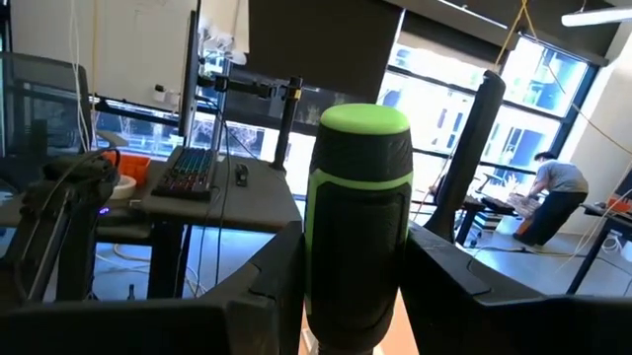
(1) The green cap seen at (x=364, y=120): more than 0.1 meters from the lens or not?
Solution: no
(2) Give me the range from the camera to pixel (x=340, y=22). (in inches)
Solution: 125.0 inches
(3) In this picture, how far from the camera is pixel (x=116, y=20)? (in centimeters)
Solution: 219.3 centimeters
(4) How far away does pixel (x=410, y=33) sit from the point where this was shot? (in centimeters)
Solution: 342.3 centimeters
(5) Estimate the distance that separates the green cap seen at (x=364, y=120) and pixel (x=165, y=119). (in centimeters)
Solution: 280.3 centimeters
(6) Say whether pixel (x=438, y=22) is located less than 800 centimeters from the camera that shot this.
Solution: yes
